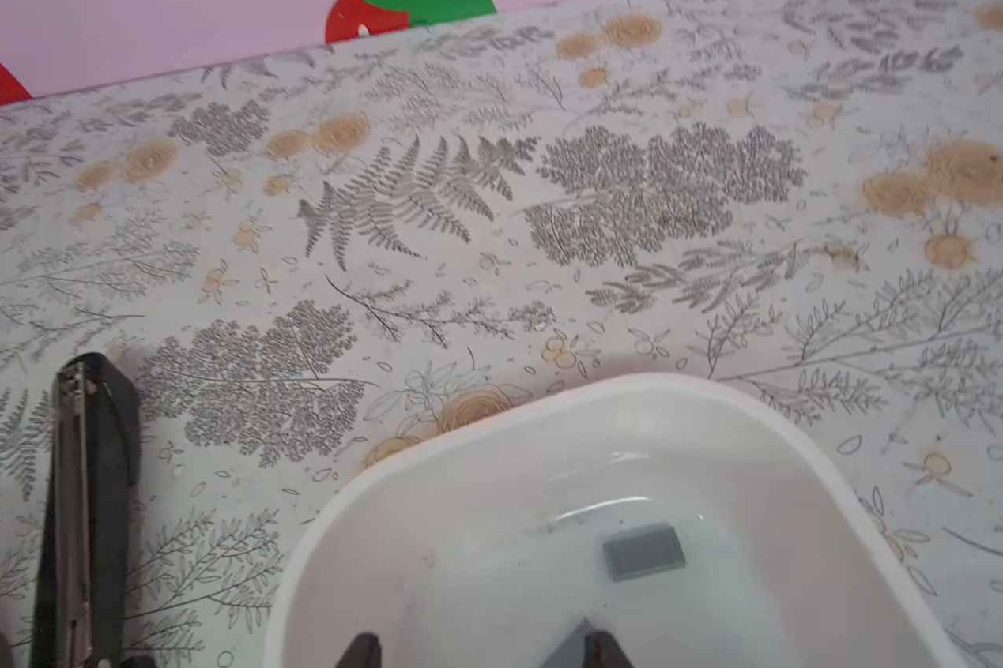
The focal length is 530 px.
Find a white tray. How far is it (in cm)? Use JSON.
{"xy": [446, 557], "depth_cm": 20.7}
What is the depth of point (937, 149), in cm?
28.2
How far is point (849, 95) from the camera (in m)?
0.313
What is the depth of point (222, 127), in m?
0.396
